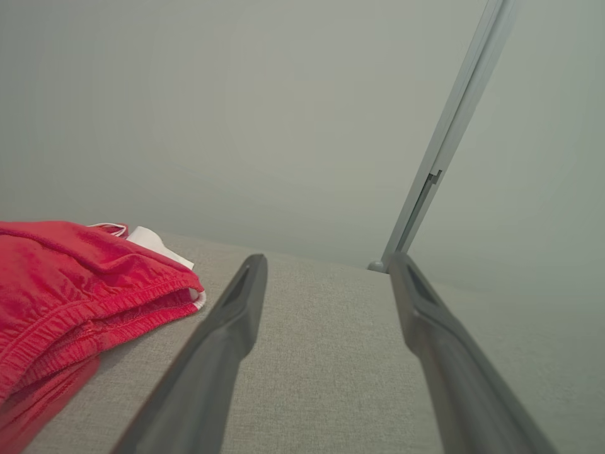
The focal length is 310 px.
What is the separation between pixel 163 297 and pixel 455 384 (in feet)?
0.94

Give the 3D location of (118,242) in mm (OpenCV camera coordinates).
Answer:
(-163, 14, 292)

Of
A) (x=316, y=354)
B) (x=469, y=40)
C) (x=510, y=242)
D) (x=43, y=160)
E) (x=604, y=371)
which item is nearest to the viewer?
(x=316, y=354)

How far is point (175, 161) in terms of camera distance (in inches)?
26.87

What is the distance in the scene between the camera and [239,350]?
3.20 inches

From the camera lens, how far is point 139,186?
70.3 cm

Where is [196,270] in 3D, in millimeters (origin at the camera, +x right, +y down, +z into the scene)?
(-124, 51, 377)

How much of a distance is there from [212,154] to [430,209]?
20.47 inches

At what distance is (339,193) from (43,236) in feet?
1.84

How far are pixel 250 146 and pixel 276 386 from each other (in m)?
0.52

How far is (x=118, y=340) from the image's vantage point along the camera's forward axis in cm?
24.1

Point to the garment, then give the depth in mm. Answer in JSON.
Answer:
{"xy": [26, 303], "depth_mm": 191}

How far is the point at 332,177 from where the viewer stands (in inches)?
27.58

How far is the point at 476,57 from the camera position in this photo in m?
0.60

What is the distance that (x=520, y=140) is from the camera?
2.196ft

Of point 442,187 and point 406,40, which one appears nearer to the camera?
point 406,40

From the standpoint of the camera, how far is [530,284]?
841mm

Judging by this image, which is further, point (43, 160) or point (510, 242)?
point (510, 242)
